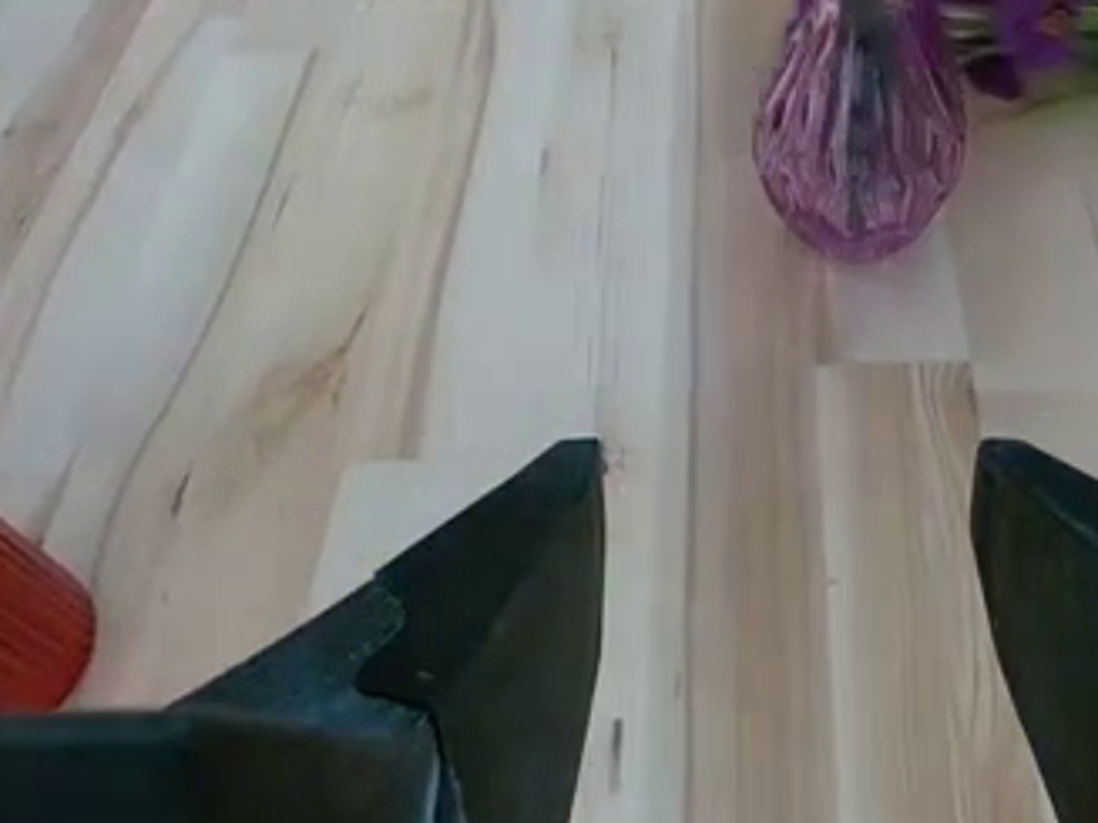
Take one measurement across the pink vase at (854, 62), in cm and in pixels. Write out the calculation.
Physical size ≈ 4.5 cm
Endpoints: (784, 62), (951, 62)
Apparent size = 951 - 784 = 167 px
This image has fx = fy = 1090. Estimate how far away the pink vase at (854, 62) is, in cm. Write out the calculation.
Distance = focal length · physical size / apparent size = 1090 · 4.5 / 167 = 29.4 cm
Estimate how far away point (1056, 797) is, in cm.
8.9
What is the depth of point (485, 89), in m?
0.393
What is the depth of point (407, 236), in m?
0.351
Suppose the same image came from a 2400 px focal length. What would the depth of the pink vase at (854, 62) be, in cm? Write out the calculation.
Distance = focal length · physical size / apparent size = 2400 · 4.5 / 167 = 64.7 cm
